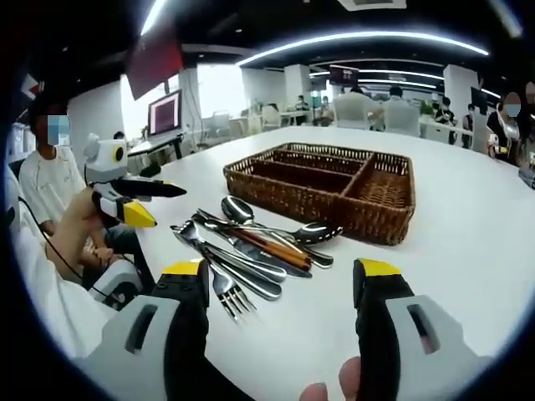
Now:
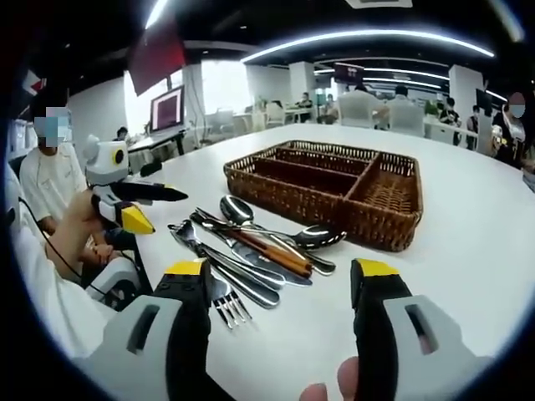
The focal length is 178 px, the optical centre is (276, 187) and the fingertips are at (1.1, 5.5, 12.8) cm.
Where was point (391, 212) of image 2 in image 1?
[385, 207]
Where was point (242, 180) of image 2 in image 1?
[242, 181]
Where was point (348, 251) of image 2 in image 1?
[344, 245]
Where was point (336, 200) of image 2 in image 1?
[332, 197]
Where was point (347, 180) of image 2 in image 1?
[343, 179]
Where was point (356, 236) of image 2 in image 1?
[352, 231]
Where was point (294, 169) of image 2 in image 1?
[292, 170]
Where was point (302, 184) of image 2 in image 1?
[299, 183]
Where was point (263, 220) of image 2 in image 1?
[263, 219]
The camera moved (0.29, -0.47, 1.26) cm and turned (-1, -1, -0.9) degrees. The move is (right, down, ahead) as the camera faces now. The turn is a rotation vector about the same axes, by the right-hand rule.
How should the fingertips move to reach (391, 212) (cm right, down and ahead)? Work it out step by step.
Match in image 1: (385, 207)
Lens distortion: too large to triangulate
Estimated depth ≈ 15.6 cm
Right of the camera ≈ 11.9 cm
Down from the camera ≈ 2.6 cm
From the fingertips = (right, down, depth) - fingertips = (11.9, 2.6, 15.6) - (1.1, 5.5, 12.8) = (10.8, -2.9, 2.8) cm
Between the fingers? no
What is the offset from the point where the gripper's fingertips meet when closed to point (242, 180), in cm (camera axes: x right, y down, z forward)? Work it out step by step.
Match in image 1: (242, 181)
Lens distortion: small
With the camera's turn undone = (242, 181) rotated by (1, 1, 0.9) degrees = (245, 177)
Parallax in x = 245 - 242 = 3 px, too small to triangulate
Estimated depth ≈ 30.9 cm
Right of the camera = (x - centre x) * depth / focal length = (242 - 276) * 30.9 / 178 = -5.9 cm
Down from the camera = (y - centre y) * depth / focal length = (180 - 187) * 30.9 / 178 = -1.2 cm
From the fingertips = (right, down, depth) - fingertips = (-5.9, -1.2, 30.9) - (1.1, 5.5, 12.8) = (-7.0, -6.7, 18.1) cm
Between the fingers? no
